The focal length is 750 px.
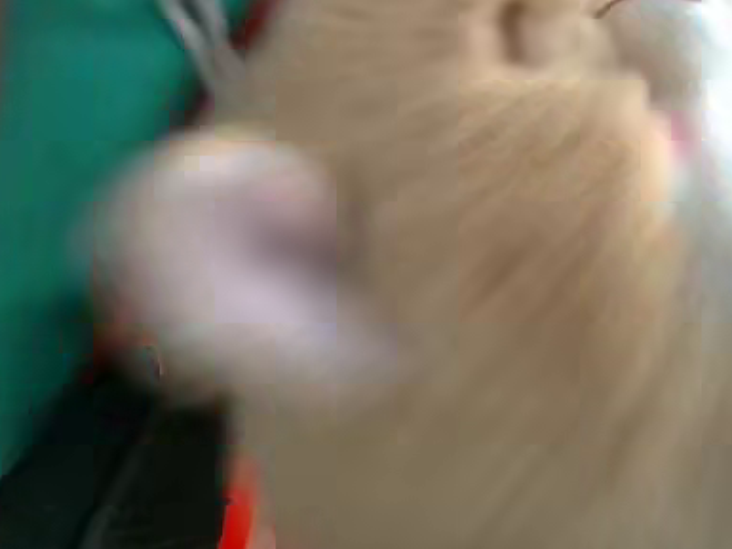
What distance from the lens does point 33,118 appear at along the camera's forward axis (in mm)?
78

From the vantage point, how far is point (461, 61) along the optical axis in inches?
2.40

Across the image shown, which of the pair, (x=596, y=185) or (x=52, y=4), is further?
(x=52, y=4)

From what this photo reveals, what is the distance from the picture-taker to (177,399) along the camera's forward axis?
0.07 metres

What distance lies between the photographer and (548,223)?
2.12 inches

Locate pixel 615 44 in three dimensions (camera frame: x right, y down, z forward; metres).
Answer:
(0.021, -0.019, 0.061)

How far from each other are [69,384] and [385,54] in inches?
1.77

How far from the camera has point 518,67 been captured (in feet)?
0.20

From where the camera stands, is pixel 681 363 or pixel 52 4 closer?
pixel 681 363

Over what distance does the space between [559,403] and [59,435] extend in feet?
0.15

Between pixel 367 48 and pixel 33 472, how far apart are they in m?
0.05

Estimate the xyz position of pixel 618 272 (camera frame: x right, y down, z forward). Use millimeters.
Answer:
(18, 0, 52)

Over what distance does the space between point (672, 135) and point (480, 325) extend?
21 mm

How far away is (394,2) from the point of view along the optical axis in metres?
0.07

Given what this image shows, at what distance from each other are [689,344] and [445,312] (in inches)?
0.70

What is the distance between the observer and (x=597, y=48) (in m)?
0.06

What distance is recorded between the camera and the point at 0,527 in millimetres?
62

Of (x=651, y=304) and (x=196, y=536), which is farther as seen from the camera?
(x=196, y=536)

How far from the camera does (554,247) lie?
5.3 centimetres

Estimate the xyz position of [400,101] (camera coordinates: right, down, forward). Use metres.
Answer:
(0.003, -0.014, 0.062)
